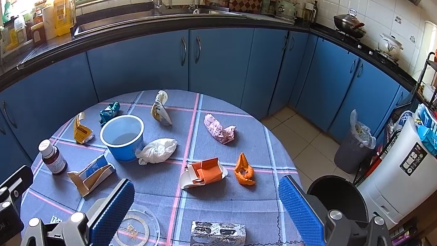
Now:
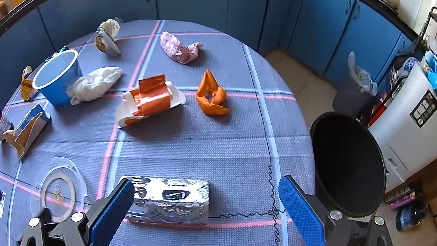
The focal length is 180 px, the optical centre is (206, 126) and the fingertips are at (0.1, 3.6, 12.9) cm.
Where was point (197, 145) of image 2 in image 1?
[235, 203]
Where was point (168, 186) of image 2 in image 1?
[222, 227]
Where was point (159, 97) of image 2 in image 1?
[215, 173]
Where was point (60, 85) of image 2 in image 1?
[130, 148]
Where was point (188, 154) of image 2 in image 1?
[230, 209]
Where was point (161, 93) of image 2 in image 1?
[216, 171]
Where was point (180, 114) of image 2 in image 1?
[224, 183]
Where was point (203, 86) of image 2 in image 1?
[239, 164]
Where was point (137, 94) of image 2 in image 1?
[198, 168]
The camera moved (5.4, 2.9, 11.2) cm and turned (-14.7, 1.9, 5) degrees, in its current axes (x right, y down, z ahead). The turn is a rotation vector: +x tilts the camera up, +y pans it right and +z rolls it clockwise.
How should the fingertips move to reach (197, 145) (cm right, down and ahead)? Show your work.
Same point in image 1: (235, 203)
Lens distortion: too large to triangulate
Depth by eye ≈ 17.8 cm
Right of the camera = (x − centre x) × depth / focal length = (197 − 206) × 17.8 / 180 = -0.9 cm
Down from the camera = (y − centre y) × depth / focal length = (145 − 126) × 17.8 / 180 = 1.9 cm
Offset = (right, down, depth) − fingertips = (-0.9, 1.9, 17.8) − (0.1, 3.6, 12.9) = (-1.0, -1.7, 4.9) cm
Between the fingers? no
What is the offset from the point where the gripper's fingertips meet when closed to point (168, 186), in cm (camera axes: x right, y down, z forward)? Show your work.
Same point in image 1: (222, 227)
Lens distortion: too large to triangulate
Depth by eye ≈ 13.3 cm
Right of the camera ≈ -3.0 cm
Down from the camera ≈ 4.6 cm
Offset = (right, down, depth) − fingertips = (-3.0, 4.6, 13.3) − (0.1, 3.6, 12.9) = (-3.1, 1.0, 0.4) cm
Between the fingers? maybe
